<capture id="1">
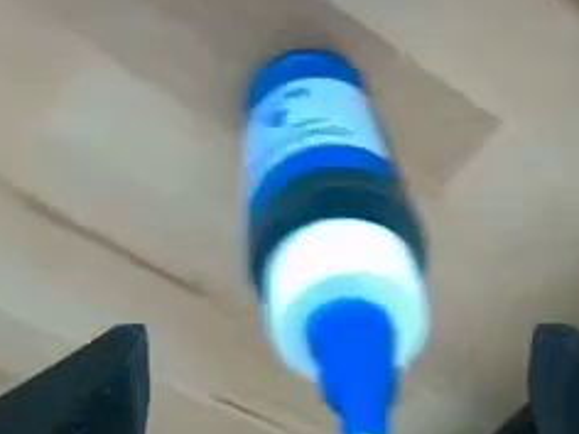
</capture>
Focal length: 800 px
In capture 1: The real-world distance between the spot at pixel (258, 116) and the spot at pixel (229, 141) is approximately 35 millimetres.
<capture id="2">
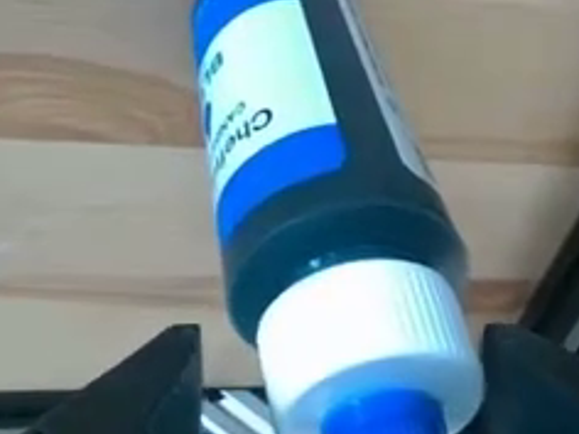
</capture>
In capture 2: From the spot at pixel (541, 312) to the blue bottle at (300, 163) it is 160 millimetres.
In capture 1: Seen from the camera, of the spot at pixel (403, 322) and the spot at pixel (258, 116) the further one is the spot at pixel (258, 116).
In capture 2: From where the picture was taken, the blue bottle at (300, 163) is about 111 millimetres away.
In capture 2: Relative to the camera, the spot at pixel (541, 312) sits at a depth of 247 millimetres.
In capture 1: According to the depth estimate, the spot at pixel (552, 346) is 102 millimetres from the camera.
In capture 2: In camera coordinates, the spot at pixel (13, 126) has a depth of 176 millimetres.
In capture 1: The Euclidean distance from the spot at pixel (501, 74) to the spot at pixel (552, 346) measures 133 millimetres.
